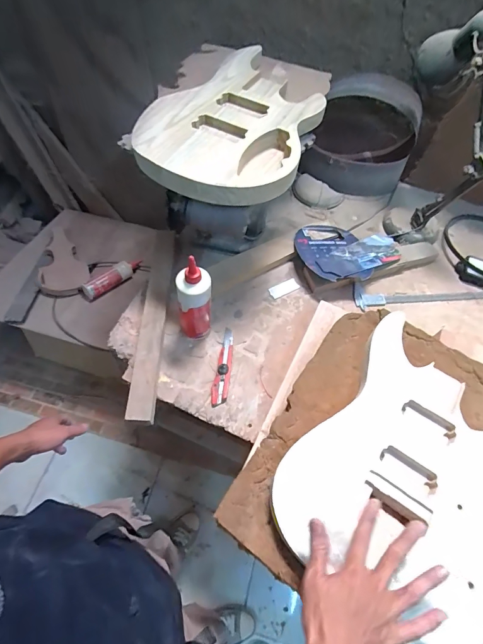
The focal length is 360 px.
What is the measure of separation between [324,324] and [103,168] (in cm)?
106.3

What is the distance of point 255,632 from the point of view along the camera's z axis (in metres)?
1.100

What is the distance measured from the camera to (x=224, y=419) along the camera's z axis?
0.714 m

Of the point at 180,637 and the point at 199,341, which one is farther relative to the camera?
the point at 199,341

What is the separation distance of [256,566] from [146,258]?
3.640 feet

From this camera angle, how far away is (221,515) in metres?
0.532

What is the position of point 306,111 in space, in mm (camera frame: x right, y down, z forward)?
(129, -421, 704)

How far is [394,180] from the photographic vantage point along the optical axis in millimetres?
1026

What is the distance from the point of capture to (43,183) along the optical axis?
1363mm

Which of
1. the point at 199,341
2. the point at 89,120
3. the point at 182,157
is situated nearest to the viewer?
the point at 182,157

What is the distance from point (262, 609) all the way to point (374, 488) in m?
0.890

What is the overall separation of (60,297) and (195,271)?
804 mm

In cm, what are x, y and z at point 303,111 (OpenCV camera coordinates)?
(12.2, -42.1, 70.4)

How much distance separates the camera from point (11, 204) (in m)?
1.498

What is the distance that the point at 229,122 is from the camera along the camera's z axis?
68.7cm

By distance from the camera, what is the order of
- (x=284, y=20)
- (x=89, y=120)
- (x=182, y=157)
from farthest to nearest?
(x=89, y=120), (x=284, y=20), (x=182, y=157)

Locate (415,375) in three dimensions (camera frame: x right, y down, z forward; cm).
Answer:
(29.5, 9.1, 62.4)

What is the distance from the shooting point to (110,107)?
112.5 centimetres

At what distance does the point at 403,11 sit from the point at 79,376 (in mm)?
1518

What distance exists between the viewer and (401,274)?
0.923 meters

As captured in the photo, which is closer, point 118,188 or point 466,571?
point 466,571

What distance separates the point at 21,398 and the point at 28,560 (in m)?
1.295
